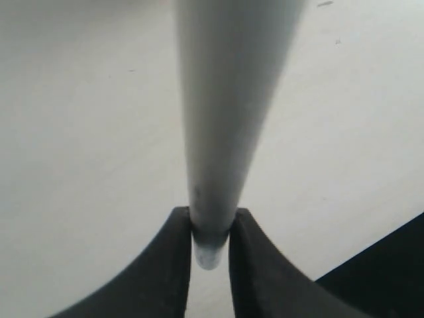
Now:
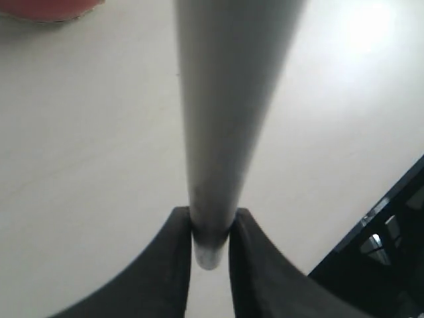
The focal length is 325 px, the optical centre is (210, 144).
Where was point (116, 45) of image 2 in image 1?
out of view
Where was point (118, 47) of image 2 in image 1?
out of view
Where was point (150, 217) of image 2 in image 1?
[282, 149]
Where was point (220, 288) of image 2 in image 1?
[339, 212]
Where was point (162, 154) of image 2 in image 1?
[297, 92]
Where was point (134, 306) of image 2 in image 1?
on the gripper
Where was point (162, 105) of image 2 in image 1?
[301, 41]
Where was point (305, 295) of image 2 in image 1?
on the gripper
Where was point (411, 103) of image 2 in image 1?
out of view
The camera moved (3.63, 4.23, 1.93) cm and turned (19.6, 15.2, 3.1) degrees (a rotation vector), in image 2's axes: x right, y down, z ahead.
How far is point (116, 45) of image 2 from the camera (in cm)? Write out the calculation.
In image 1: out of view, so can't triangulate
Depth by eye ≈ 26.2 cm
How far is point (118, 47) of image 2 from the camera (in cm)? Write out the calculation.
In image 1: out of view, so can't triangulate
Depth by eye ≈ 26.2 cm
